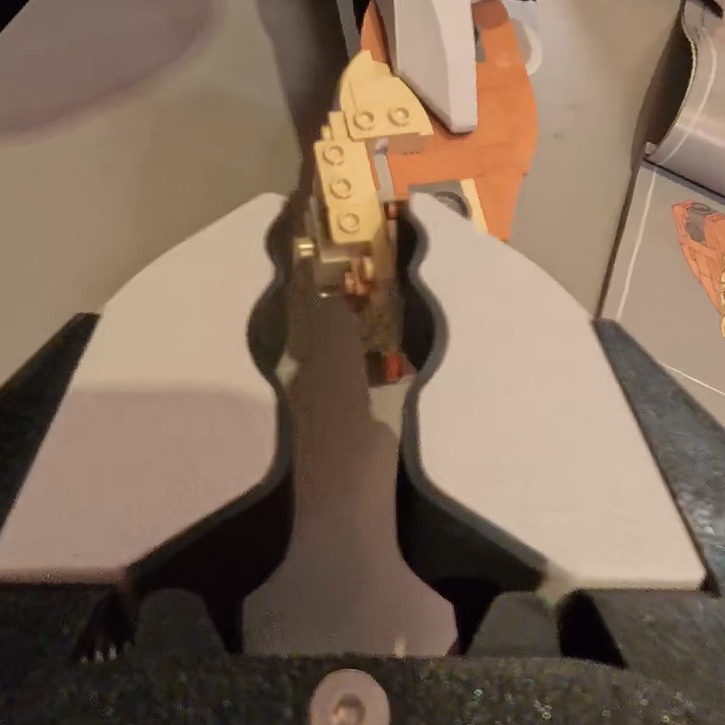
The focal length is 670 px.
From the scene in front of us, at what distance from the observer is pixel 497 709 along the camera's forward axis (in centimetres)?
5.6

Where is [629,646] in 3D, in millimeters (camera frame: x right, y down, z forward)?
(23, 23, 64)

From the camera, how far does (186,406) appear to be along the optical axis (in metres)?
0.081

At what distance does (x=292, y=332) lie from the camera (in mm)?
220

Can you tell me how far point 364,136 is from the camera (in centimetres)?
13.8

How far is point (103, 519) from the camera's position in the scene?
0.230ft

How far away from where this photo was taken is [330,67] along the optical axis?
0.266m

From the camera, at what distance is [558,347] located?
0.301 ft

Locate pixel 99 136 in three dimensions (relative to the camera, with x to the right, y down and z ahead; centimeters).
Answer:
(-9.6, -8.5, 23.1)

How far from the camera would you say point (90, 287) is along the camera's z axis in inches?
8.30

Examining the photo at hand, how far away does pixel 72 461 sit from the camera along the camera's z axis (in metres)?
0.075
